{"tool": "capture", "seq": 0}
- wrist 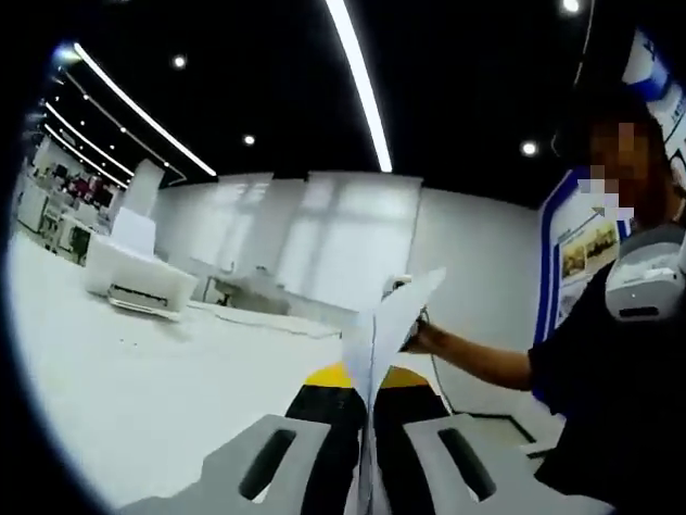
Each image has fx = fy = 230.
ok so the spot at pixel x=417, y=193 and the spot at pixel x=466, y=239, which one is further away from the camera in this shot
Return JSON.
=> {"value": "spot at pixel x=417, y=193"}
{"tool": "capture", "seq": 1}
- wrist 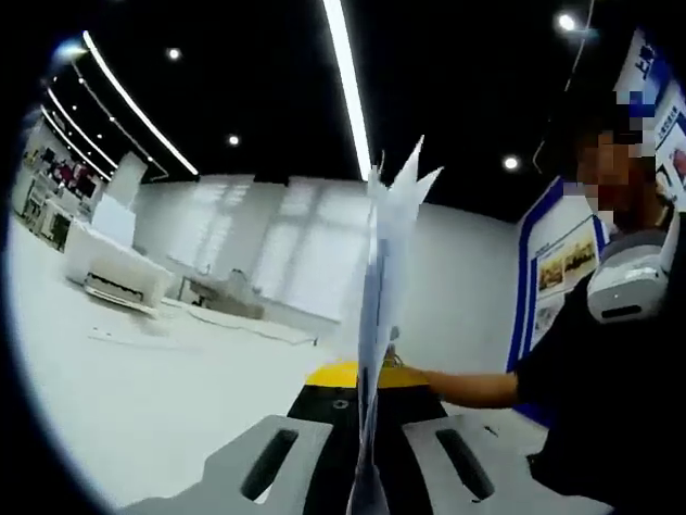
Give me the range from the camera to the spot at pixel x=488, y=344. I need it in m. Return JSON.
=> {"value_m": 1.96}
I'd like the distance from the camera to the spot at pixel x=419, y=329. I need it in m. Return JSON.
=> {"value_m": 2.21}
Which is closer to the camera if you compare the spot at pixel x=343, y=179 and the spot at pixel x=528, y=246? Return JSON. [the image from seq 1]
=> {"value": "spot at pixel x=528, y=246"}
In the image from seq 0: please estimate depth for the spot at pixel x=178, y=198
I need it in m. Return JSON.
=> {"value_m": 4.49}
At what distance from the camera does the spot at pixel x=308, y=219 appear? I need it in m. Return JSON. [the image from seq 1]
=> {"value_m": 3.00}
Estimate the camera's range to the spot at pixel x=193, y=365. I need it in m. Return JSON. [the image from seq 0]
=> {"value_m": 0.34}
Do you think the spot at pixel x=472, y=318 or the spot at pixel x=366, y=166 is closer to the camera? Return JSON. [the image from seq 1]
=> {"value": "spot at pixel x=472, y=318"}
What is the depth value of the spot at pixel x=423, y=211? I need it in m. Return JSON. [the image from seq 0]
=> {"value_m": 2.60}
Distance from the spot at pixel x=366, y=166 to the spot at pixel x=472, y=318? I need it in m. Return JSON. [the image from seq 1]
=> {"value_m": 2.06}
